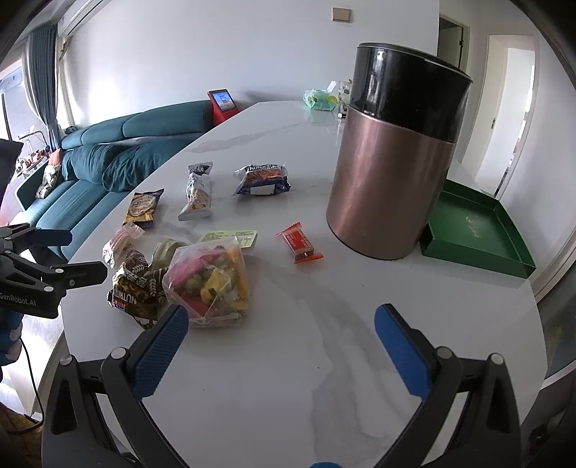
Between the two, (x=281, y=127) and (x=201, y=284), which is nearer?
(x=201, y=284)

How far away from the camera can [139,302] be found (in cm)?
17.9

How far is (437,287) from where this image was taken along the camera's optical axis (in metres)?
0.23

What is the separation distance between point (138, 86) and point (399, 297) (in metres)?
1.90

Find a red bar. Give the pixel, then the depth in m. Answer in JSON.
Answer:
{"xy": [298, 243], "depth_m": 0.261}

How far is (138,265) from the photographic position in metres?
0.20

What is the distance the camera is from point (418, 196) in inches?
7.86

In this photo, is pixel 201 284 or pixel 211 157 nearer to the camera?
pixel 201 284

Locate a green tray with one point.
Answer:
(475, 234)

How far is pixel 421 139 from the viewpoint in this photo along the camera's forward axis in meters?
0.16

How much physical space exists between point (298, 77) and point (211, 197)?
95.1cm

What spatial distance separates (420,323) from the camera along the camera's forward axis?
0.20m

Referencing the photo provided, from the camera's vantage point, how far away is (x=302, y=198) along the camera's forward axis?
34.8cm

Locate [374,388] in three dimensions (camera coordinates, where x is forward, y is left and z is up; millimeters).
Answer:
(157, -85, -137)

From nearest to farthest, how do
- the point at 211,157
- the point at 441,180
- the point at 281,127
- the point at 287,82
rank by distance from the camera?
1. the point at 441,180
2. the point at 211,157
3. the point at 281,127
4. the point at 287,82

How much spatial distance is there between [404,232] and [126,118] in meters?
1.72

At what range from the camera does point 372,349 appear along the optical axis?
18.5 cm

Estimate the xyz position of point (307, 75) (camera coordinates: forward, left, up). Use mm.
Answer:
(879, -129, 823)

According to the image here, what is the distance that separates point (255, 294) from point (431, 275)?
0.23 meters
